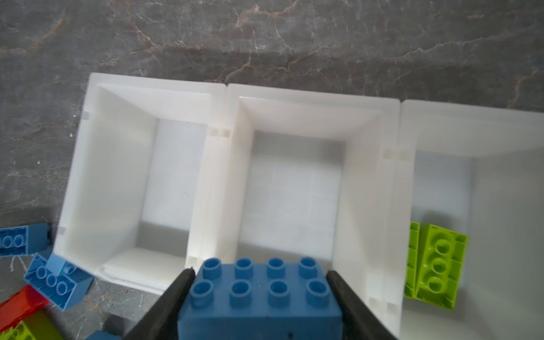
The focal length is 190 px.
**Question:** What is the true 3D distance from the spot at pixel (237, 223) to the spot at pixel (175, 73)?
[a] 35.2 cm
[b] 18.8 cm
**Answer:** [b]

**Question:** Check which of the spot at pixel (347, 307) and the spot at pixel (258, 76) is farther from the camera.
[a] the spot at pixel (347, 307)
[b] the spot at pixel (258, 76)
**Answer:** [b]

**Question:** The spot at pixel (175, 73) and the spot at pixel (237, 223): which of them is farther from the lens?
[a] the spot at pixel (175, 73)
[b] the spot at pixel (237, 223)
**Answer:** [a]

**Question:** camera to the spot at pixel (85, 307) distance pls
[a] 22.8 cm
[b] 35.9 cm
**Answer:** [a]

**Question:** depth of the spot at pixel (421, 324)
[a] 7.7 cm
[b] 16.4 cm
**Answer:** [b]

